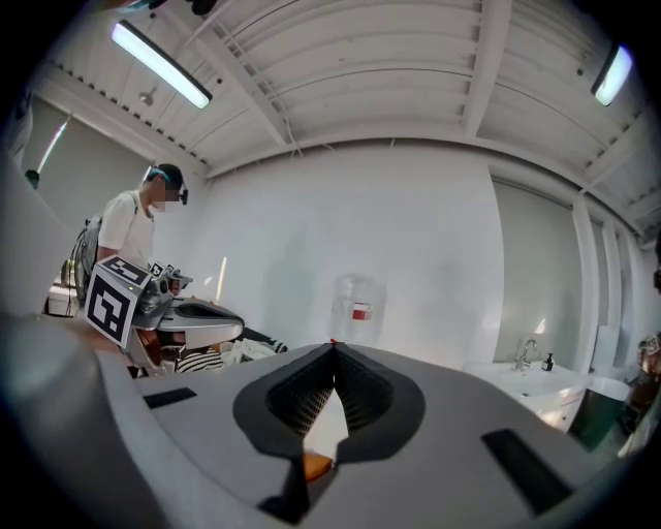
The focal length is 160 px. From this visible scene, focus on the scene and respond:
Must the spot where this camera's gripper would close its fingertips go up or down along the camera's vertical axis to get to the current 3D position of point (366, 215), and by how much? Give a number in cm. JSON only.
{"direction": "up", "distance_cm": 46.2}

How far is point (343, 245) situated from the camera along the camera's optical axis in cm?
125.4

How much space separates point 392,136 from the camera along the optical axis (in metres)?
1.179

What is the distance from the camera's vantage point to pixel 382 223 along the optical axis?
1.190m

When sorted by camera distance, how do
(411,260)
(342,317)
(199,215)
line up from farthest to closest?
1. (199,215)
2. (411,260)
3. (342,317)

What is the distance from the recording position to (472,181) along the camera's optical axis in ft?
3.305

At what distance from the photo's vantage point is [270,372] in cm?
7.0

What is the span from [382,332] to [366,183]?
4.080ft

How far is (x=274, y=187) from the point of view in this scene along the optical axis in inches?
64.32

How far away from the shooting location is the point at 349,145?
143.2cm

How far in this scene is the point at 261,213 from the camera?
5.284ft

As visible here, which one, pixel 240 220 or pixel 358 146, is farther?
pixel 240 220

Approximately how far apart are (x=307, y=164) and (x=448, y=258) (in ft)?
5.439

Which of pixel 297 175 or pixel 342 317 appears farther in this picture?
pixel 297 175

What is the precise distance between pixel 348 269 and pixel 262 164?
1875 mm

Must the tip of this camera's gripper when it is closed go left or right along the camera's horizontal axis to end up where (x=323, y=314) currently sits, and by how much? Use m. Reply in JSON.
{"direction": "left", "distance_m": 0.086}

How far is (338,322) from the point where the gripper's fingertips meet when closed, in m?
0.840

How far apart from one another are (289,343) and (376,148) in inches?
79.62

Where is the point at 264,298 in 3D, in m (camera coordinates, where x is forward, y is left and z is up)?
(1.389, 0.671, -0.315)

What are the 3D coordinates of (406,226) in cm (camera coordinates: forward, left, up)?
(113.0, -54.7, 29.5)

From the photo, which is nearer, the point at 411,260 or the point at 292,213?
the point at 411,260

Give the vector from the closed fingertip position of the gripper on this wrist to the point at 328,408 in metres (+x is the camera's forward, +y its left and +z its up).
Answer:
(0.634, 0.034, -0.810)

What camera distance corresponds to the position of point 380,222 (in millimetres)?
1197

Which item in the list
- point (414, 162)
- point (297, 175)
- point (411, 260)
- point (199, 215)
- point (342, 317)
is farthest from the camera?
point (199, 215)

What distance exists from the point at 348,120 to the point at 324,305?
70.07 inches

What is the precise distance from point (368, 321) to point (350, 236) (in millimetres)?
680

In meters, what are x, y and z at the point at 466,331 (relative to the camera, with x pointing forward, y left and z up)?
(0.864, -0.924, -0.469)
